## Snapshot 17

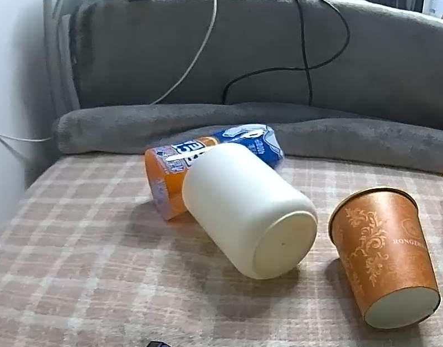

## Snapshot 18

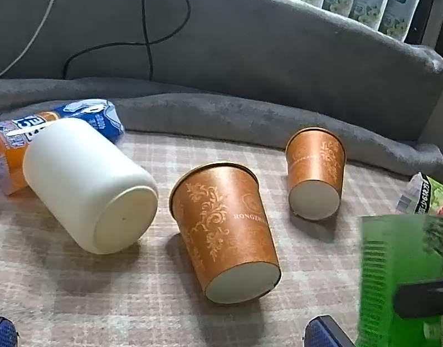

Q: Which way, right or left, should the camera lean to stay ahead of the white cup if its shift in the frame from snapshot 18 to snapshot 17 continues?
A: right
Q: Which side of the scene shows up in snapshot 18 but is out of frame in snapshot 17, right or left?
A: right
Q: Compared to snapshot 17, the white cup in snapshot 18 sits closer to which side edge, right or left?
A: left
